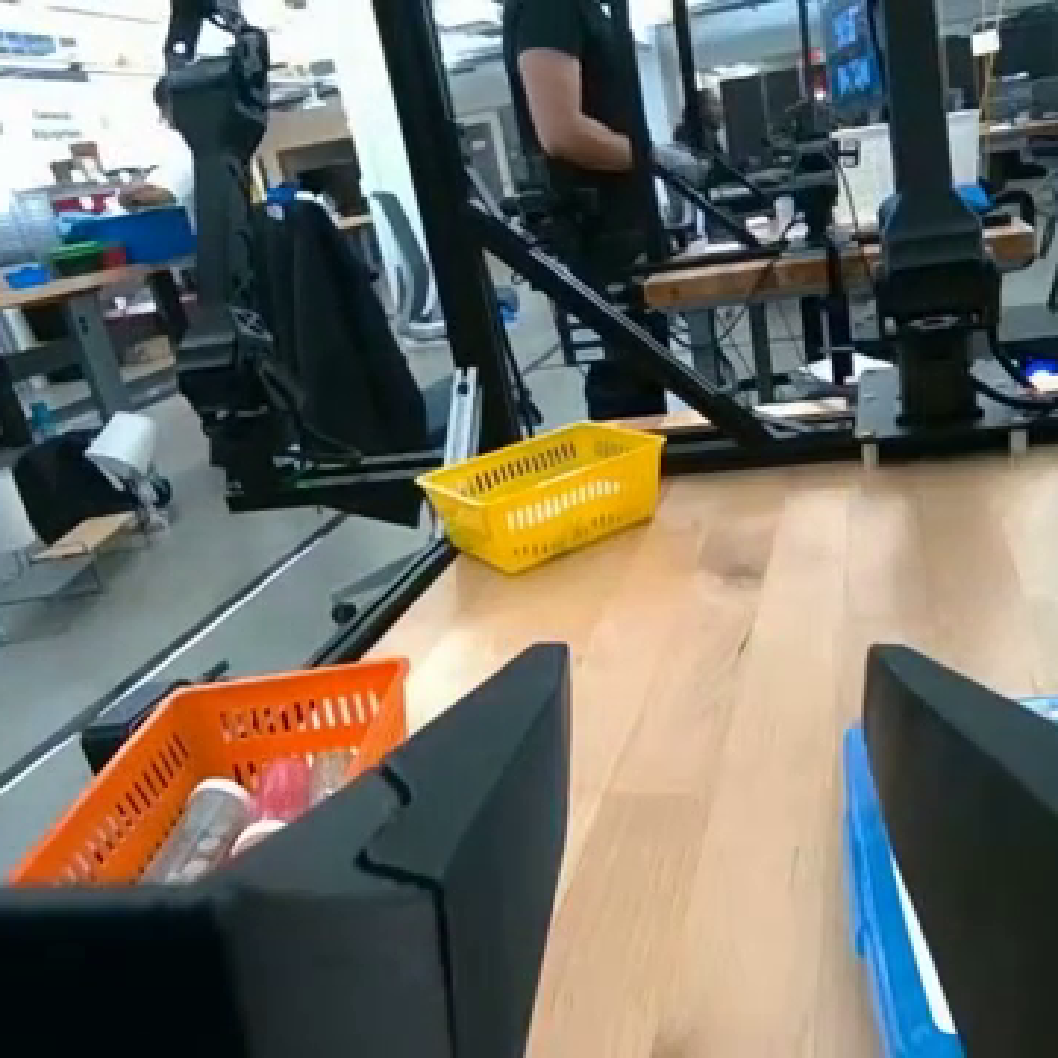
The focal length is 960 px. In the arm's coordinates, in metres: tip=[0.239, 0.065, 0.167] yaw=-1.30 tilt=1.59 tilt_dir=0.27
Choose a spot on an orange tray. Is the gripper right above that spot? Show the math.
Orange tray: pixel (233, 771)
Spot straight below the gripper: below the picture
Error right in the picture ≈ -0.226 m
Error up in the picture ≈ 0.272 m
Picture right, in the arm's axes = (cos(yaw), sin(yaw)) = (cos(-1.30), sin(-1.30)) = (0.267, -0.964)
Picture up, in the arm's axes = (-sin(yaw), cos(yaw)) = (0.964, 0.267)
Move = error right × picture right + error up × picture up = -0.226 × (0.267, -0.964) + 0.272 × (0.964, 0.267) = (0.202, 0.290) m
New position = tip + move = (0.239, 0.065) + (0.202, 0.290) = (0.441, 0.355) m
Length of the move = √(0.202² + 0.290²) = 0.353 m
Lined up (within 0.02 m)? 0.353 ≥ 0.02, so no
